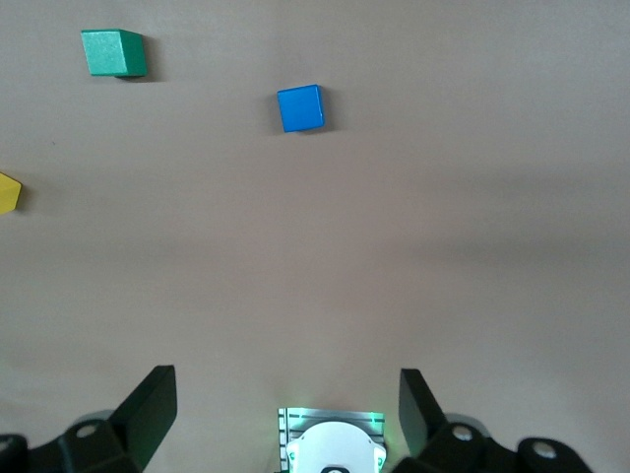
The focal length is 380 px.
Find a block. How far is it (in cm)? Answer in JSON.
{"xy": [114, 51], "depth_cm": 45.0}
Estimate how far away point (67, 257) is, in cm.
61.5
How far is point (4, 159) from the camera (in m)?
0.56
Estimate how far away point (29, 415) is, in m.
0.75
